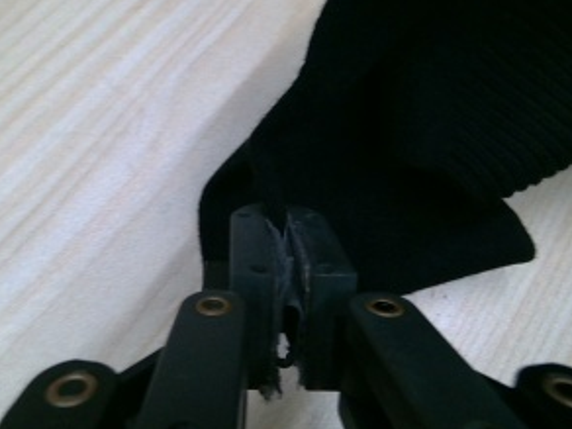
[INFO] the surface at (281, 420) camera distance (centimeters): 10.7
[INFO] depth reading for the surface at (465, 228) (centimeters): 11.1
[INFO] line length the surface at (292, 159) to the surface at (475, 210) (centimeters): 4.8
[INFO] the surface at (475, 210) depth from viewpoint (centimeters): 11.4
[INFO] range to the surface at (106, 36) (centimeters): 13.6
[INFO] the surface at (535, 63) vs the surface at (292, 159) nearer: surface at (535, 63)
[INFO] the surface at (104, 222) camera range (centimeters): 11.6
[INFO] the surface at (535, 63) ↔ the surface at (465, 228) distance (centimeters): 3.9
